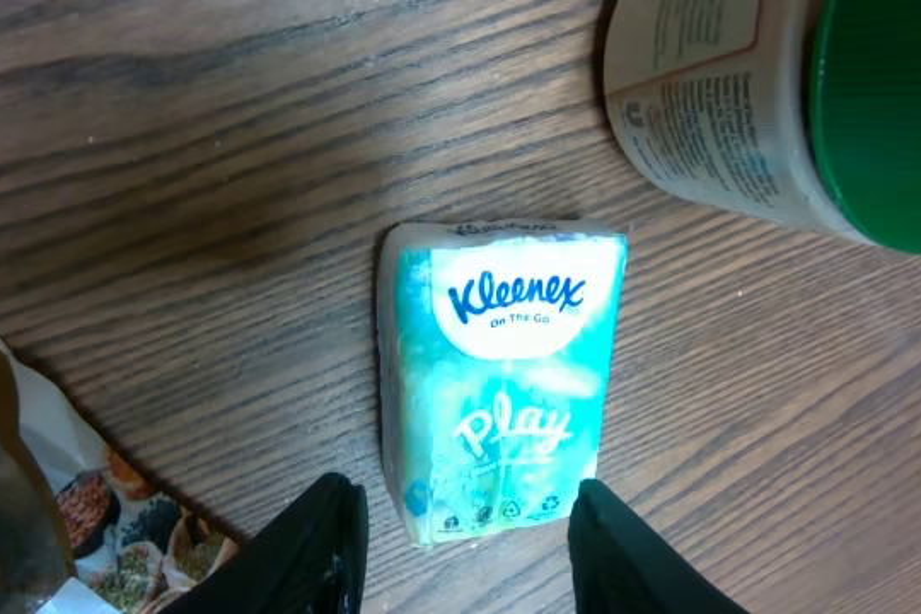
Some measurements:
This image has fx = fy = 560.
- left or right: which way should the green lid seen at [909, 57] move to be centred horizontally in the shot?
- left
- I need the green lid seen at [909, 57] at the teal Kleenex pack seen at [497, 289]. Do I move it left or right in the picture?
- left
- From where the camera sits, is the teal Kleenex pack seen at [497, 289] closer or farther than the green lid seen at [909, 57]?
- farther
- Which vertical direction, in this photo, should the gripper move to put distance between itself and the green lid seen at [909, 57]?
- down
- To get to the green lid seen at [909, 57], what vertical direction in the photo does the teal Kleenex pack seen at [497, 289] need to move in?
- up
